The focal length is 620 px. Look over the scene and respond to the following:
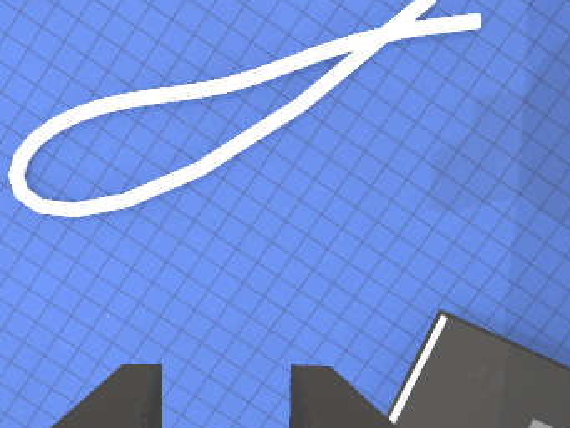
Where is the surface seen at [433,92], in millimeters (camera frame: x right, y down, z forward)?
(59, -49, 256)

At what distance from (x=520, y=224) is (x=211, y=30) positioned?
0.490ft

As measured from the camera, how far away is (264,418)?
27.0cm

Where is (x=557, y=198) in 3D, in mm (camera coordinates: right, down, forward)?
(111, -7, 267)

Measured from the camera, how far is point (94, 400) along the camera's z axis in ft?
0.348

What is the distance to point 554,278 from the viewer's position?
0.890 ft

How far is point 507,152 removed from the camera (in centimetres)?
26.2

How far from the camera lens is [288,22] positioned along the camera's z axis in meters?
0.247

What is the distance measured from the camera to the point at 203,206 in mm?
255

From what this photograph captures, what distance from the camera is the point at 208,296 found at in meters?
0.260

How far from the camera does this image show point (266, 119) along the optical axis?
24.7 cm

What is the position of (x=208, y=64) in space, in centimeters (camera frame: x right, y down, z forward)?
(-3.1, -6.0, 24.7)

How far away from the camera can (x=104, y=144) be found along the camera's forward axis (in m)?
0.247
